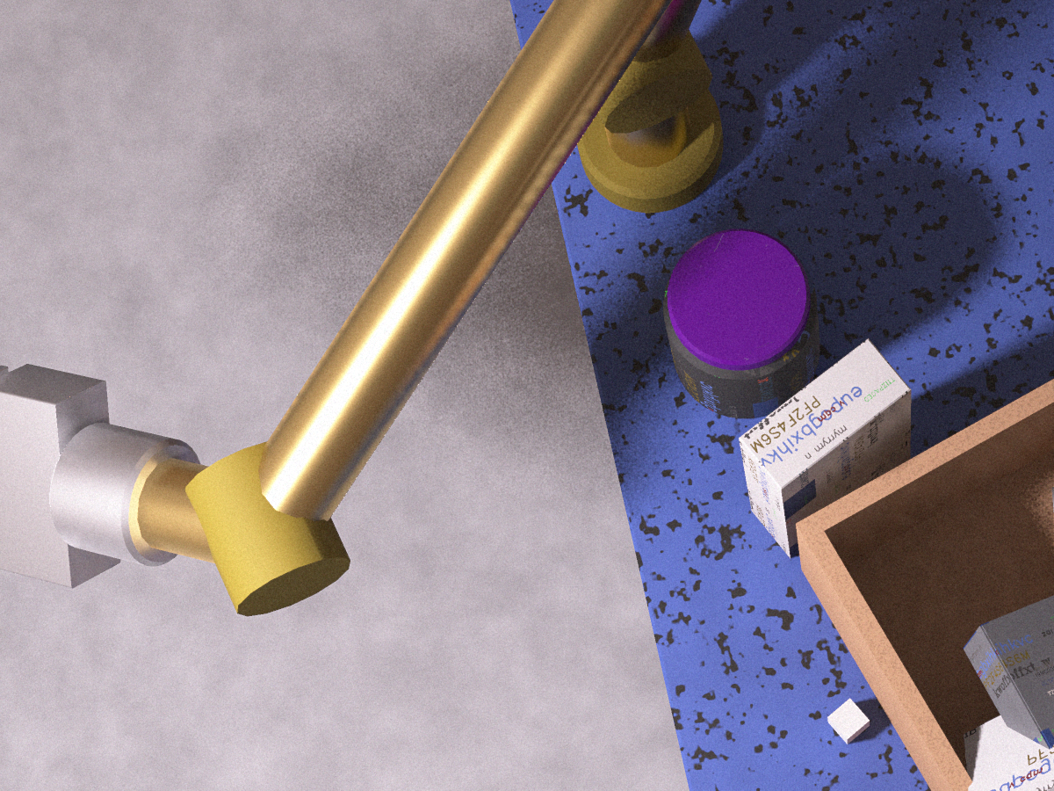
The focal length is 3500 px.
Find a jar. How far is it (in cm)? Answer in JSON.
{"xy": [742, 322], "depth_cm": 198.7}
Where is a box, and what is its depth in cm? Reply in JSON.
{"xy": [826, 442], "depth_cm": 190.2}
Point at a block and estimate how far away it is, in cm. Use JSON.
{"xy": [848, 721], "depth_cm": 201.9}
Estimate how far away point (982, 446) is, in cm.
196.0
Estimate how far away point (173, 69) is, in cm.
299.1
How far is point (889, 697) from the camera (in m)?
1.965
